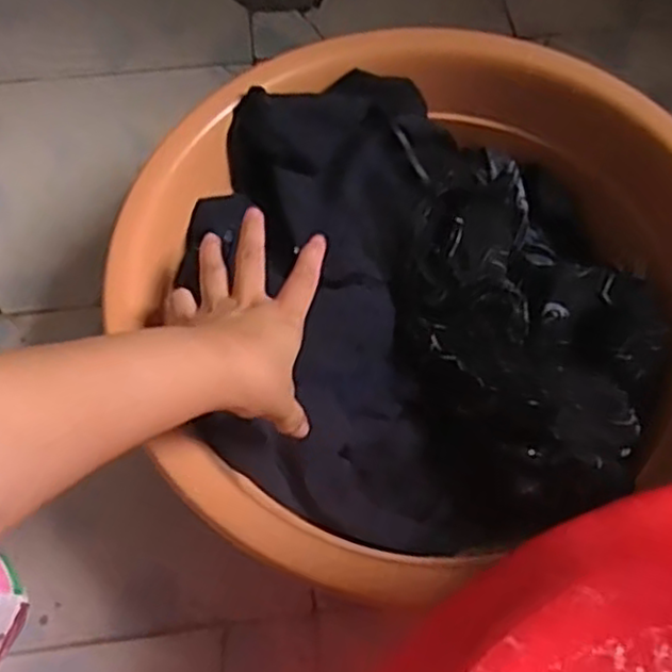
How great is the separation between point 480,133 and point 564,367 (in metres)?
0.235

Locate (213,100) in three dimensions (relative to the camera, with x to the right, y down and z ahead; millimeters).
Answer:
(-97, -186, 607)

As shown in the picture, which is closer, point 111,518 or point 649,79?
point 111,518

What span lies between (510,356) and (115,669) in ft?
1.261

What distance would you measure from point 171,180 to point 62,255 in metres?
0.231

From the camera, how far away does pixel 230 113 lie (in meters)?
0.607

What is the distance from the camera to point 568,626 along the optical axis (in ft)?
1.778

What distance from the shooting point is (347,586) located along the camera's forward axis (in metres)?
0.478

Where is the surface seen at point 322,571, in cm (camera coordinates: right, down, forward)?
(-0.9, 14.9, 47.7)

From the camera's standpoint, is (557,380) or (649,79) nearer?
(557,380)

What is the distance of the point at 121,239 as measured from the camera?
1.782 feet

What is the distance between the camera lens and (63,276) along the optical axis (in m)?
0.746

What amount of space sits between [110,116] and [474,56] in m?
0.411

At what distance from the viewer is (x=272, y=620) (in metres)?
0.588

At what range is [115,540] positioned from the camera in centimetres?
59.7

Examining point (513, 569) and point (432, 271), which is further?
point (432, 271)

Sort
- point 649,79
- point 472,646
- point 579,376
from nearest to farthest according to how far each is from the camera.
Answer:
point 472,646, point 579,376, point 649,79

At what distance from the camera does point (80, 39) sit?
88.3cm

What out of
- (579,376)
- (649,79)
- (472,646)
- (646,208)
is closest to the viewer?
(472,646)

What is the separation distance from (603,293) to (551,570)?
263 mm

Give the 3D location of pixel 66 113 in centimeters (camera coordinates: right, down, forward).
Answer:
(-29.0, -24.0, 83.0)

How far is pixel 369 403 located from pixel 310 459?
3.12 inches

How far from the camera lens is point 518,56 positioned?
23.88 inches
